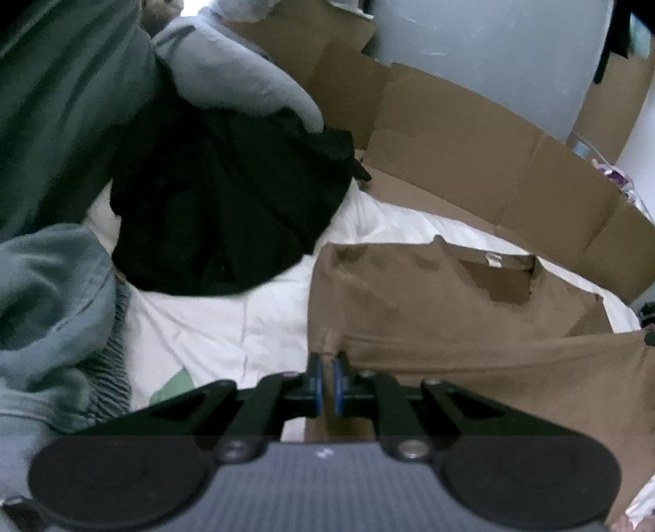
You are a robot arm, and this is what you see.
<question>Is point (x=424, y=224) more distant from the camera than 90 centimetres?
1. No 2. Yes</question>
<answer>1</answer>
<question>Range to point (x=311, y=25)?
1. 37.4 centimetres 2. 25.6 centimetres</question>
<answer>1</answer>
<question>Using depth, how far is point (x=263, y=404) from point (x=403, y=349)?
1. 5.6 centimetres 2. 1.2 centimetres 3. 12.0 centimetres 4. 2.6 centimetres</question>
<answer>3</answer>
